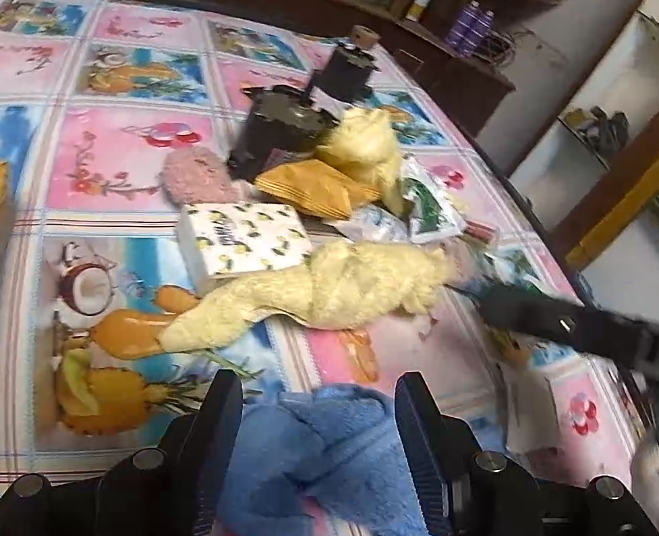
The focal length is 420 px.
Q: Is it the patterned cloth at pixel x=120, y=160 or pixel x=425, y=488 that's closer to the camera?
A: Pixel x=425, y=488.
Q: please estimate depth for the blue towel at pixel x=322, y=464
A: Approximately 16.3 cm.
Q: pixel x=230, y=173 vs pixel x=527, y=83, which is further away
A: Pixel x=527, y=83.
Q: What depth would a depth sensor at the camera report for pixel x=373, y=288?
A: Approximately 22.4 cm.
